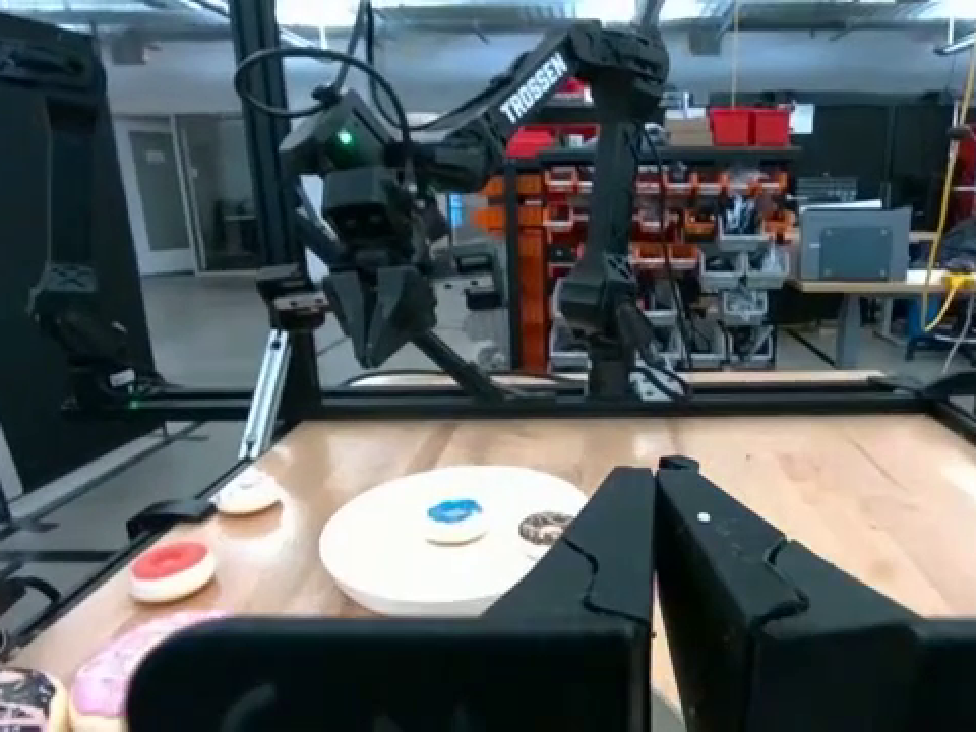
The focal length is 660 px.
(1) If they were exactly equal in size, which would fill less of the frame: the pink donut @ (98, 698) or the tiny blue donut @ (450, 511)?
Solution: the tiny blue donut
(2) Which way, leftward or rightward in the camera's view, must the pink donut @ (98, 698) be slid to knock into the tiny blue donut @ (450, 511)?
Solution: rightward
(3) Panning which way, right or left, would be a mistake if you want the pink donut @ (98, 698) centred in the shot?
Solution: right
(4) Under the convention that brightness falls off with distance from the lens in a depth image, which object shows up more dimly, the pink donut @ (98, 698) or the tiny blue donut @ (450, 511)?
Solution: the tiny blue donut
